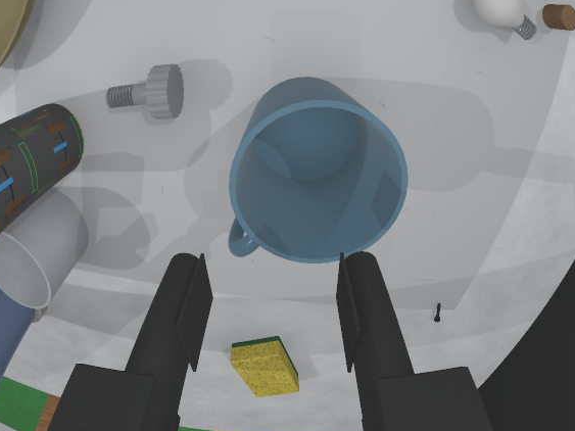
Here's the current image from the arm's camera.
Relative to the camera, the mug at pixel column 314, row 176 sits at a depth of 250 mm.
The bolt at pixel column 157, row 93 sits 182 mm from the camera.
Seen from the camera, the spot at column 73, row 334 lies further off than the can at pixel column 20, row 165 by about 211 mm.
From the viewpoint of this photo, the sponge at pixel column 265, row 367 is 341 mm away.
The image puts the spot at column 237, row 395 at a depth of 432 mm.
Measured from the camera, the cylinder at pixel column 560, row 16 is 155 mm away.
